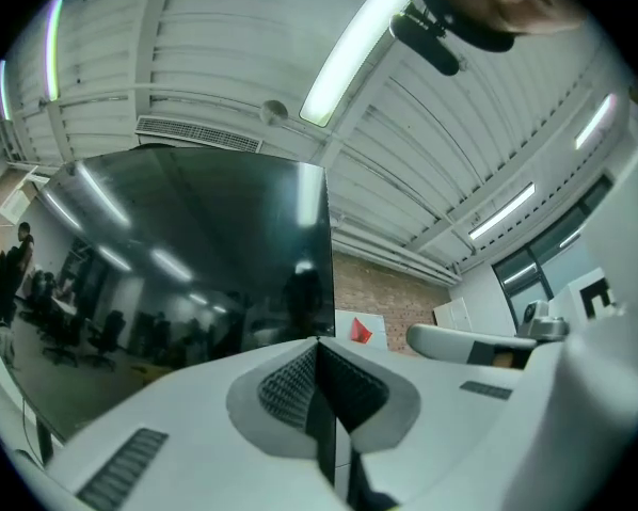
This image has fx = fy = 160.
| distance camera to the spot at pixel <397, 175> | 1.53 m. |
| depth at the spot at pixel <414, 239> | 2.33 m. |
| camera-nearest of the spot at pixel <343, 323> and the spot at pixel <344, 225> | The spot at pixel <343, 323>. |
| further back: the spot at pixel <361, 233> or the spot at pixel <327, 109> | The spot at pixel <361, 233>. |
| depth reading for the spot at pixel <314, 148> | 1.37 m. |
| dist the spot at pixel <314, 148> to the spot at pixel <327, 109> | 0.58 m. |
